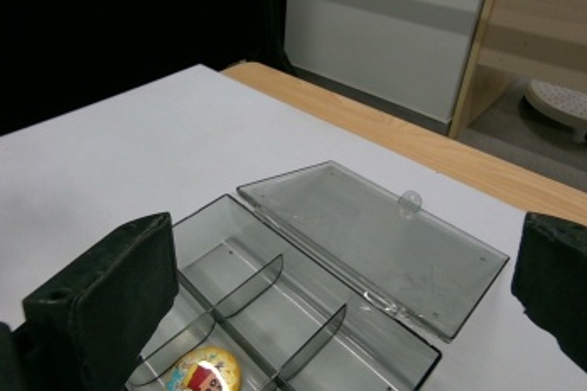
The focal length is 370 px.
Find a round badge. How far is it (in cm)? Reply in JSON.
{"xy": [203, 383], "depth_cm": 21.0}
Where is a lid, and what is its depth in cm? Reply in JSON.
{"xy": [422, 270], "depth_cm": 25.6}
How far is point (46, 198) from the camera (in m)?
0.340
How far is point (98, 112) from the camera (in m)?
0.457
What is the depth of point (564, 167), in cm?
136.9
